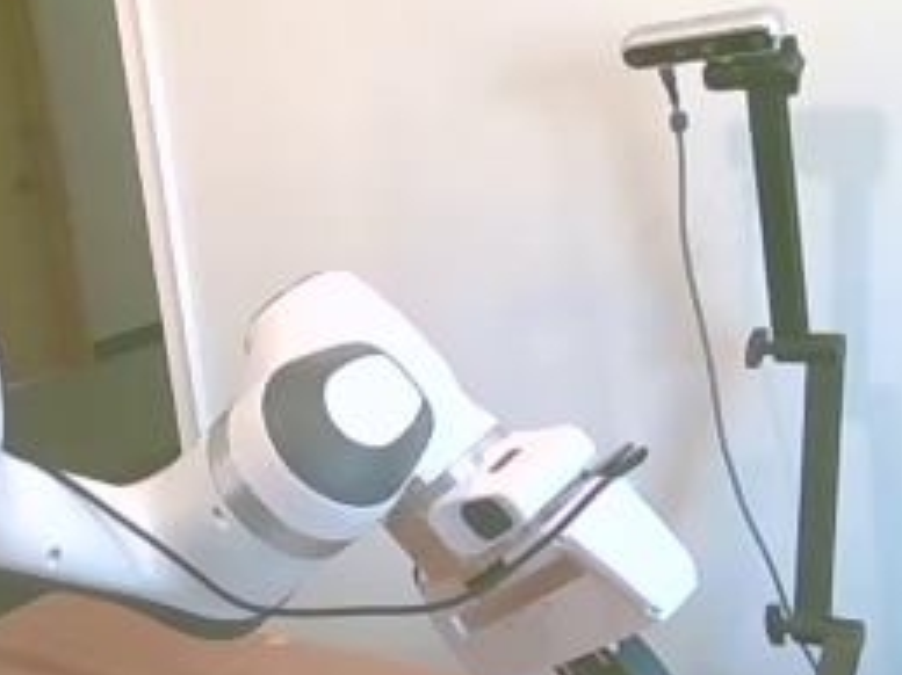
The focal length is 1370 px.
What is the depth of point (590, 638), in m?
0.717
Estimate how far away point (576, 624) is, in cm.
71.8
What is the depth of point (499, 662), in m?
0.801
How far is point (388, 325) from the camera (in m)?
0.741
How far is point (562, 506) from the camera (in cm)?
68.0
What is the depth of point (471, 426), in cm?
73.3
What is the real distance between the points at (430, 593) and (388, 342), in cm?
16.9
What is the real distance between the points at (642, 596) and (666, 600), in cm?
1.3
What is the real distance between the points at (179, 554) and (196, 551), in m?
0.012
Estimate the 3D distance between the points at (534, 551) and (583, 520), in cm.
4.0
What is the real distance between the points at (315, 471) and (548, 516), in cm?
12.3
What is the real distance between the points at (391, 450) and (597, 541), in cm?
11.0
